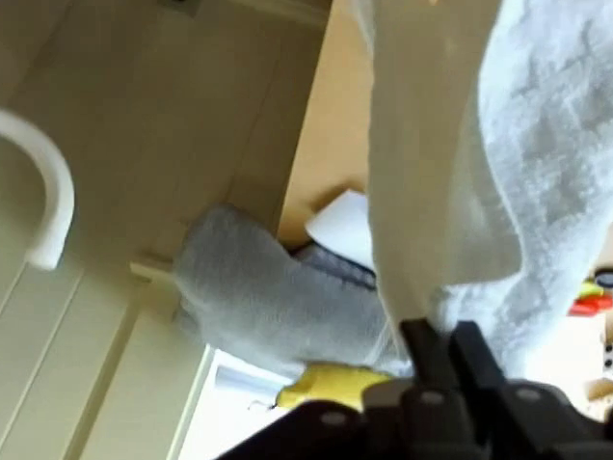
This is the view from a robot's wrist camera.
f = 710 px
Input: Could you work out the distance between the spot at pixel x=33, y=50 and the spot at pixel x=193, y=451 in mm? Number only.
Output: 797
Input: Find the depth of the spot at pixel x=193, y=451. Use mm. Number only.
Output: 1032
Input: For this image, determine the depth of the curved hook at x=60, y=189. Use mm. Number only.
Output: 409
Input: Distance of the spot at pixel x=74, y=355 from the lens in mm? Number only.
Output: 1045
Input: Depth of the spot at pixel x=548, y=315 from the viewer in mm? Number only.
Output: 175
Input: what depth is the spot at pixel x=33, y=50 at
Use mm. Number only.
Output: 1333
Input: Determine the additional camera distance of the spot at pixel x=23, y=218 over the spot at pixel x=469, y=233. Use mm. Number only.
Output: 987
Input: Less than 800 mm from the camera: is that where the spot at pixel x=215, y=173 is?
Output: no
